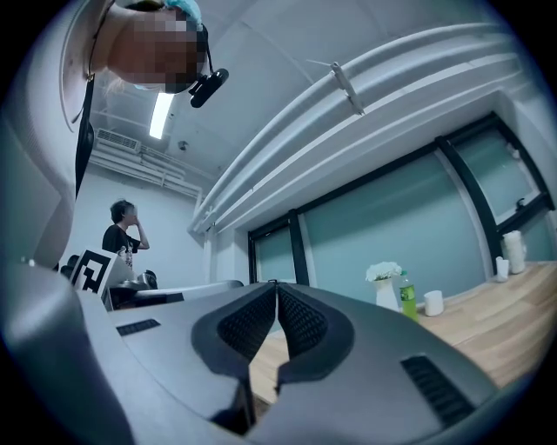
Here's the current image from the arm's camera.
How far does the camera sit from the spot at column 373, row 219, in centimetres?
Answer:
It's roughly 99.0 centimetres from the lens.
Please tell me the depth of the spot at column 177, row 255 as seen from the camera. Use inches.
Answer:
Close to 74.2 inches.
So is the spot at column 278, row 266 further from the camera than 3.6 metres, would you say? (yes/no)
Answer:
No
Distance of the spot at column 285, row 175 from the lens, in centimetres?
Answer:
I'd say 129.6 centimetres.
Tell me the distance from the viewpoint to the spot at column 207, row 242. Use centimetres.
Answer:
Estimated at 212.2 centimetres.
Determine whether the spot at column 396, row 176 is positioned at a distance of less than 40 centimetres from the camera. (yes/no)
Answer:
No
